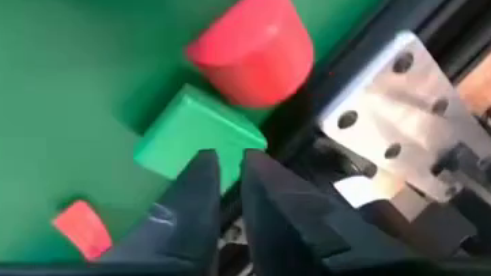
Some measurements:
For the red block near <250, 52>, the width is 0.039 metres.
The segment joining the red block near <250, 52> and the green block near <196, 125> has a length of 0.034 metres.
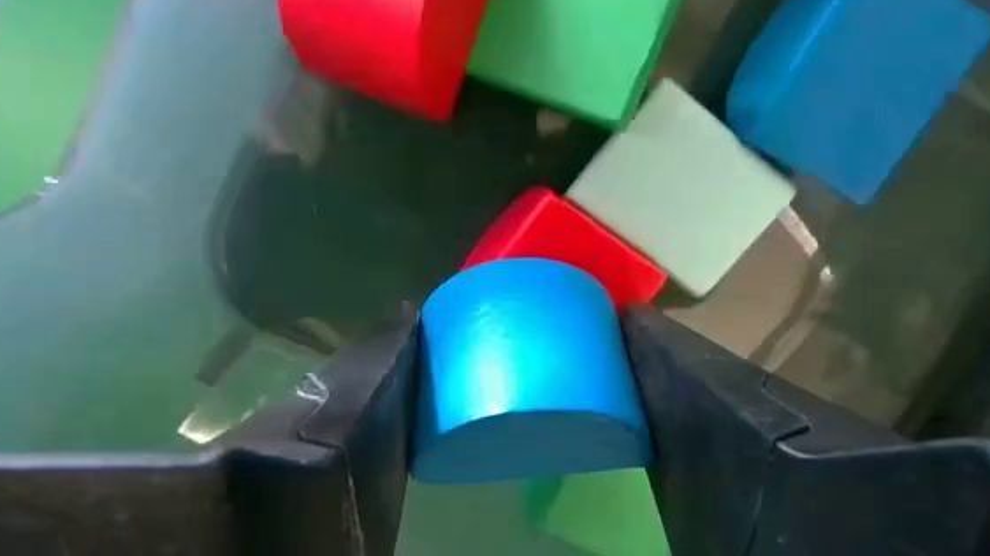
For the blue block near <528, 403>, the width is 0.032 metres.
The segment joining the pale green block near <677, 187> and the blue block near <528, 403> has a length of 0.057 metres.
